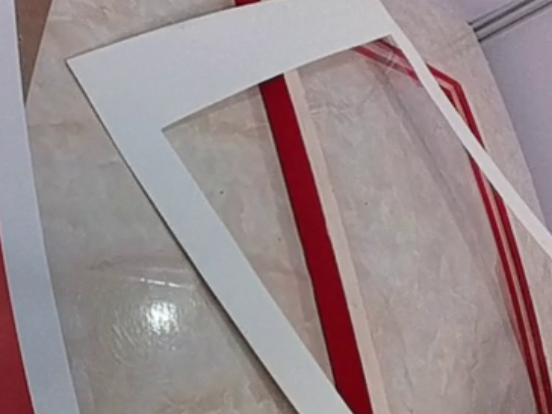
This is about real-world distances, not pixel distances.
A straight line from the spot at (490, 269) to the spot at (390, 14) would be 28 centimetres long.
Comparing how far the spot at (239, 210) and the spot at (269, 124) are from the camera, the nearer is the spot at (239, 210).
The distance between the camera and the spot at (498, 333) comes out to 46 centimetres.
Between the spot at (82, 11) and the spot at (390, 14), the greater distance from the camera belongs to the spot at (390, 14).
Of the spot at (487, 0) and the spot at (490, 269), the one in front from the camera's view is the spot at (490, 269).
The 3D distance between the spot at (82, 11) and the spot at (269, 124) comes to 13 centimetres.
